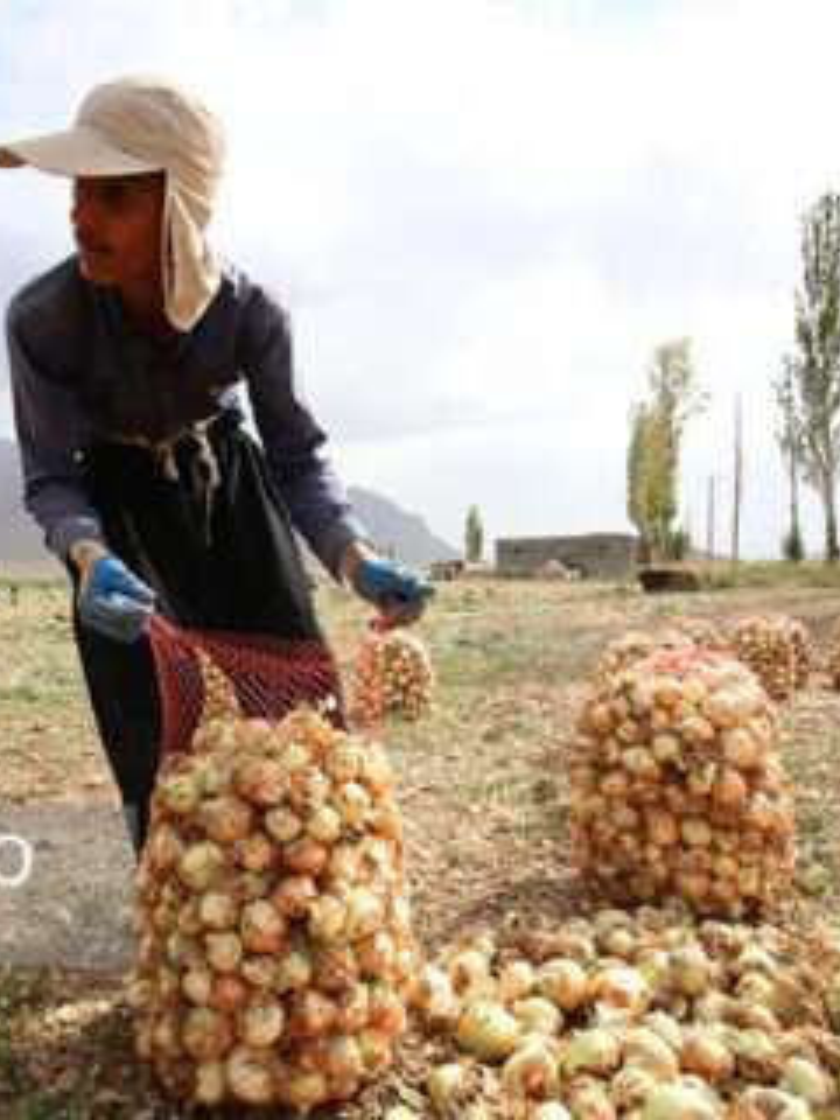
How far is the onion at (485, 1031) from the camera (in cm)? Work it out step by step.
Edge pixels: (455, 1031), (522, 1031)
Actual size ≈ 15.8 cm
Size in pixels = 522 - 455 = 67 px
Focal length ≈ 830 px
Distance = focal length × actual size / size in pixels = 830 × 15.8 / 67 = 195.7 cm
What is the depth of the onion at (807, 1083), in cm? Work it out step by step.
Edge pixels: (781, 1068), (829, 1096)
Actual size ≈ 12.3 cm
Size in pixels = √((829 - 781)² + (1096 - 1068)²) = 56 px
Distance = focal length × actual size / size in pixels = 830 × 12.3 / 56 = 182.3 cm
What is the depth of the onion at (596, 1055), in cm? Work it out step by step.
Edge pixels: (563, 1052), (620, 1052)
Actual size ≈ 13.1 cm
Size in pixels = 620 - 563 = 57 px
Distance = focal length × actual size / size in pixels = 830 × 13.1 / 57 = 190.8 cm
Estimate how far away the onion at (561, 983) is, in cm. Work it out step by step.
Edge pixels: (563, 958), (563, 1013)
Actual size ≈ 14.4 cm
Size in pixels = 1013 - 958 = 55 px
Distance = focal length × actual size / size in pixels = 830 × 14.4 / 55 = 217.3 cm
